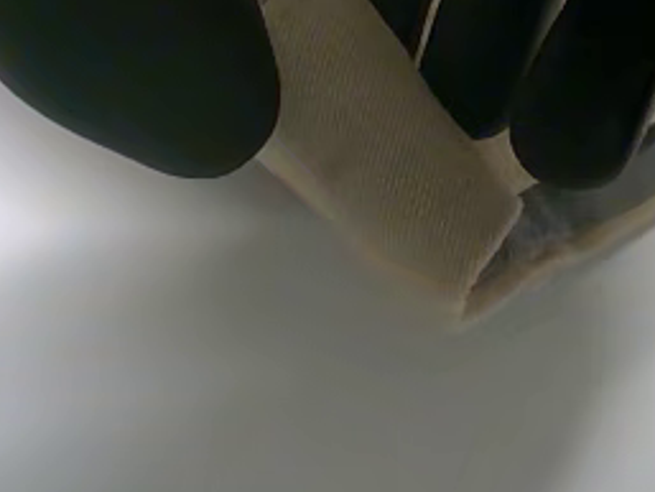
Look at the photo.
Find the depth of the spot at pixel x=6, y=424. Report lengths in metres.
0.165 m
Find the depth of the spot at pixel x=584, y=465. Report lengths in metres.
0.181 m
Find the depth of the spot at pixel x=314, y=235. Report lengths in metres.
0.191 m
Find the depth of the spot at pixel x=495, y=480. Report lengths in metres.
0.176 m
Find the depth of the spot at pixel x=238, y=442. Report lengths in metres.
0.171 m
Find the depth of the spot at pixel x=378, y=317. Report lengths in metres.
0.186 m
